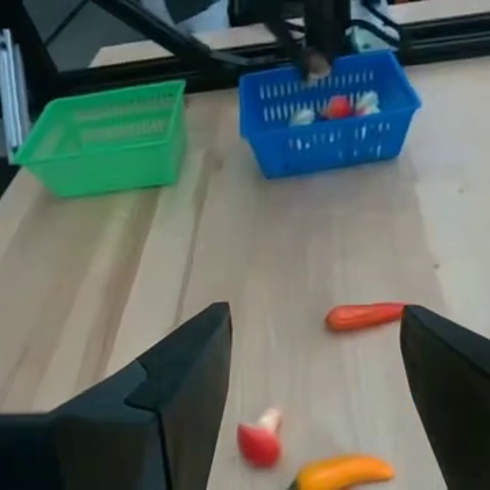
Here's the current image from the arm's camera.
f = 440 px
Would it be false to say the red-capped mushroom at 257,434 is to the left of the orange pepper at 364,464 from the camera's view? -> No.
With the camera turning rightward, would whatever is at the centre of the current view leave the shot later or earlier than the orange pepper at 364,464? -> Earlier.
